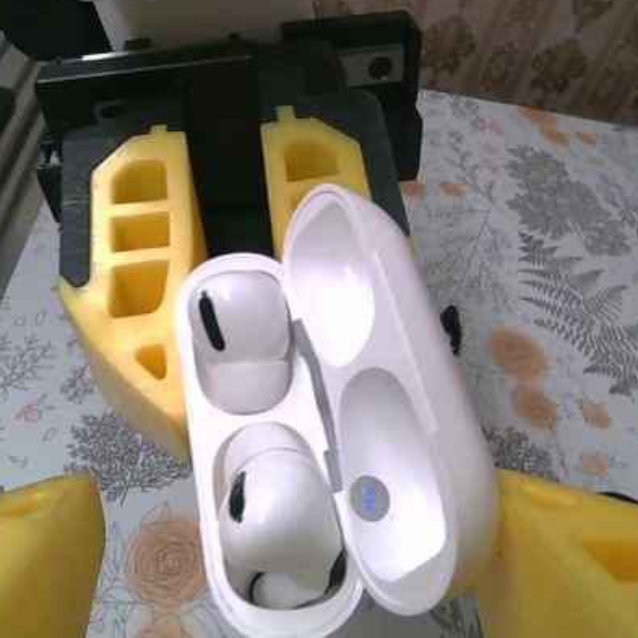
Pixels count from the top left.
Input: Would a straight-line move of 2 in from the gripper's fingertips be enough to reach the earbud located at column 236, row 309? Answer yes or no.
Output: Yes
Input: Left or right: which way does the charging case located at column 377, row 408 travel to reach the earbud in this shot?
Output: Left
Input: With respect to the picture, does the earbud head down or up to reach the charging case located at column 377, row 408?
Output: Down
